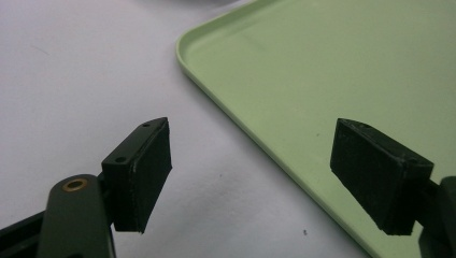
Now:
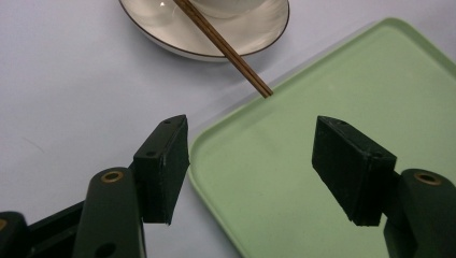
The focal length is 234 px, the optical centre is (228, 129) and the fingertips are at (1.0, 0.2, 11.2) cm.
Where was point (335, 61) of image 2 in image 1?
out of view
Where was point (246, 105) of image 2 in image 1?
[230, 12]
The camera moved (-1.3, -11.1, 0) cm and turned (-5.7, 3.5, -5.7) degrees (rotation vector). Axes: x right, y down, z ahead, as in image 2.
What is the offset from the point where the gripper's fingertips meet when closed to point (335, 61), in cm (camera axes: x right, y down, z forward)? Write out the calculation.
Same point in image 1: out of view, so can't triangulate
Depth ≈ 28.2 cm
Right of the camera = (x - centre x) · depth / focal length = (335 - 228) · 28.2 / 234 = 12.9 cm
Down from the camera = (y - centre y) · depth / focal length = (61 - 129) · 28.2 / 234 = -8.2 cm
From the fingertips = (right, down, depth) - fingertips = (12.9, -8.2, 28.2) - (1.0, 0.2, 11.2) = (11.9, -8.4, 17.0) cm
If I closed now, would that point be between the fingertips? no
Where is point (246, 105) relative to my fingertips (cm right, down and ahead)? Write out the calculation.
Same point in image 1: (230, 12)
Lens distortion: small
Corrected for the turn = (230, 12) rotated by (5.7, -3.5, 5.7) degrees = (229, -19)
Shift in y = -19 - 105 = -124 px
Pixels from centre = -19 - 129 = -148 px
Depth = (focal length · move down - pixels from centre · move ahead) / shift = (234 · (-11.1) - (-148) · 0) / (-124) = (-2597.4 - 0) / (-124) = -2597.4 / (-124) = 20.9 cm
Right of the camera = (x - centre x) · depth / focal length = (246 - 228) · 20.9 / 234 = 1.6 cm
Down from the camera = (y - centre y) · depth / focal length = (105 - 129) · 20.9 / 234 = -2.1 cm
From the fingertips = (right, down, depth) - fingertips = (1.6, -2.1, 20.9) - (1.0, 0.2, 11.2) = (0.6, -2.3, 9.7) cm
If I closed now, would that point be between the fingertips? no
